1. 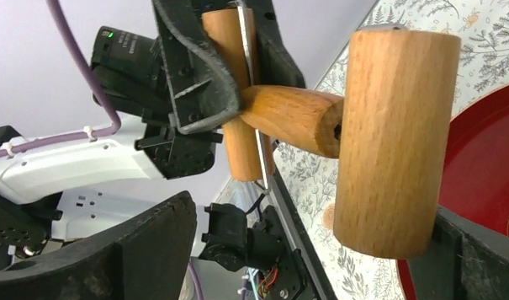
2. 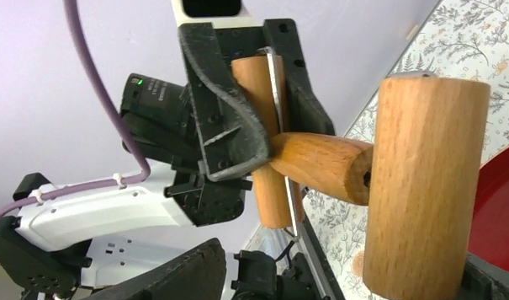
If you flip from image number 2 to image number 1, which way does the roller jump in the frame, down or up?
up
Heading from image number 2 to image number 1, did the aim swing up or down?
down
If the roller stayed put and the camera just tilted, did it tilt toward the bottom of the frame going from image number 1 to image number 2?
no
